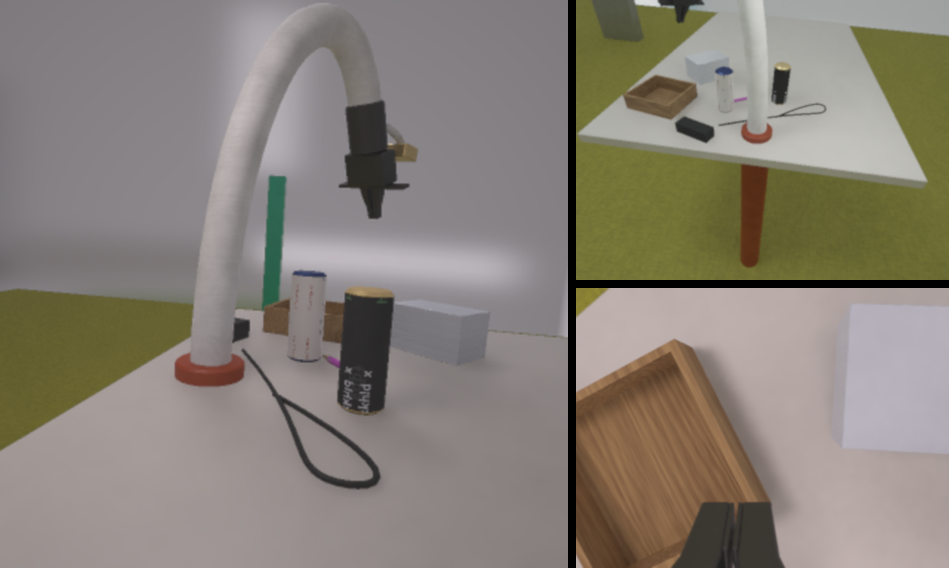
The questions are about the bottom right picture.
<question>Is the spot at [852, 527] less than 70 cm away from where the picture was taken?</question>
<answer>yes</answer>
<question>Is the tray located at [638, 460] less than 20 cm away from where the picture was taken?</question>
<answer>no</answer>
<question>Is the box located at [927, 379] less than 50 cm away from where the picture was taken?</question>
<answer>yes</answer>
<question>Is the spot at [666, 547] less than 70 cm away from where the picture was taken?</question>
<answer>yes</answer>
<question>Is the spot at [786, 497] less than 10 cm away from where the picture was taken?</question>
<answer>no</answer>
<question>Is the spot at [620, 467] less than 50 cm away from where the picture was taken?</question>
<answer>yes</answer>
